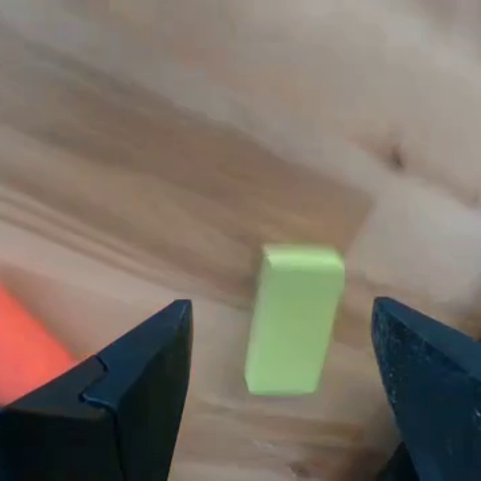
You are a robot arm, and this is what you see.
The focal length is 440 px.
<question>The light green block at (301, 278) closer than 8.3 centimeters to the fingertips?</question>
<answer>yes</answer>
